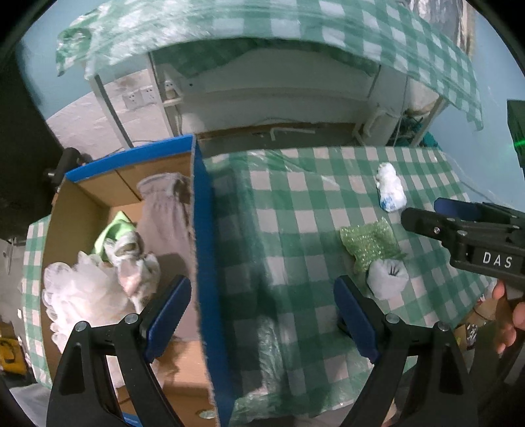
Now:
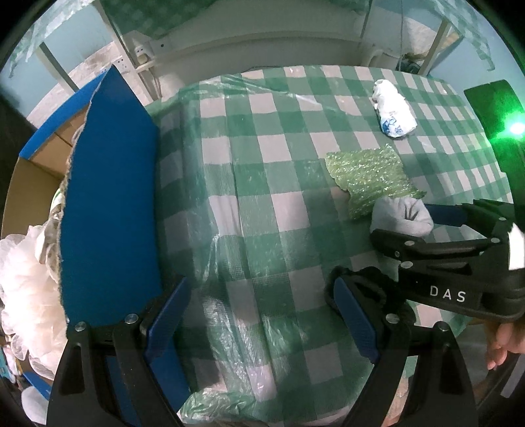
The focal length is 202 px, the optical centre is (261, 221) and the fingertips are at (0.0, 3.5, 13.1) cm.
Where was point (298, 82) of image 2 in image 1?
[323, 163]
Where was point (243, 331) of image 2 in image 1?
[286, 347]
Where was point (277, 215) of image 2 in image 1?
[308, 270]
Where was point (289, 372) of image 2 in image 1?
[314, 375]
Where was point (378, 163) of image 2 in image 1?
[375, 233]
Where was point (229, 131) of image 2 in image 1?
[274, 204]
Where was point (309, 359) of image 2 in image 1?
[327, 365]
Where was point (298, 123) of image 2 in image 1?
[322, 201]
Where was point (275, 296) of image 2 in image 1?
[307, 323]
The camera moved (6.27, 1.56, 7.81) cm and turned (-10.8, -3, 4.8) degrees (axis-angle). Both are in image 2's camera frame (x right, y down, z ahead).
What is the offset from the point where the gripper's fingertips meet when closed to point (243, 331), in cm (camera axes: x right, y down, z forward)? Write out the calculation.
In image 1: (286, 347)
Lens distortion: too large to triangulate
Depth by eye ≈ 13.5 cm
Right of the camera ≈ -1.4 cm
Down from the camera ≈ 8.3 cm
From the fingertips = (right, down, depth) − fingertips = (-1.4, 8.3, 13.5) − (0.0, 3.5, 13.1) = (-1.4, 4.8, 0.4) cm
Between the fingers? no
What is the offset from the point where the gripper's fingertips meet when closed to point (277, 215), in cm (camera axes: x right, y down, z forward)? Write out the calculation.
In image 1: (308, 270)
Lens distortion: too large to triangulate
Depth by eye ≈ 17.2 cm
Right of the camera = (x − centre x) × depth ÷ focal length = (277 − 261) × 17.2 ÷ 202 = 1.4 cm
Down from the camera = (y − centre y) × depth ÷ focal length = (215 − 221) × 17.2 ÷ 202 = -0.5 cm
From the fingertips = (right, down, depth) − fingertips = (1.4, -0.5, 17.2) − (0.0, 3.5, 13.1) = (1.4, -4.0, 4.1) cm
Between the fingers? no
